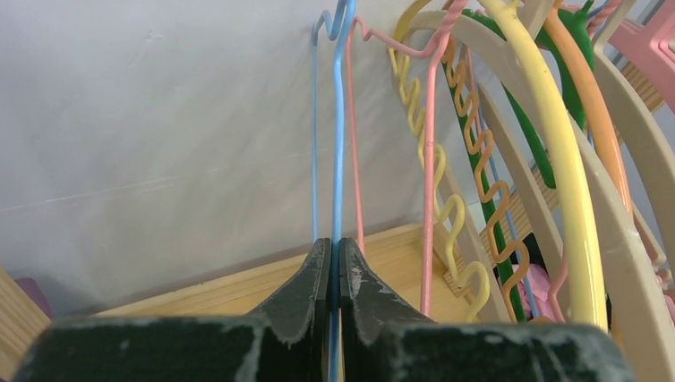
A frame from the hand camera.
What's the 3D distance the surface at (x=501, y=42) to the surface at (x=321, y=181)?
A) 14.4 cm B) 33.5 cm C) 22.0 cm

B

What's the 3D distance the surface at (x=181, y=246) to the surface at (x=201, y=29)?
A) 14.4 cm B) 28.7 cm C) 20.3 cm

B

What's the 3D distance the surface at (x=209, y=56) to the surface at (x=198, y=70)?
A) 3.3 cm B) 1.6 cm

B

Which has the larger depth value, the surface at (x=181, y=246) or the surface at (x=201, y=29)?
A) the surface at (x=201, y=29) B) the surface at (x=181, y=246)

B

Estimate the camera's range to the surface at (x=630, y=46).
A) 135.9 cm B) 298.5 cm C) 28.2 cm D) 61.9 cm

C

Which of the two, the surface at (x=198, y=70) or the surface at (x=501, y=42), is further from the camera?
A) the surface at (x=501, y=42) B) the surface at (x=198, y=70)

B

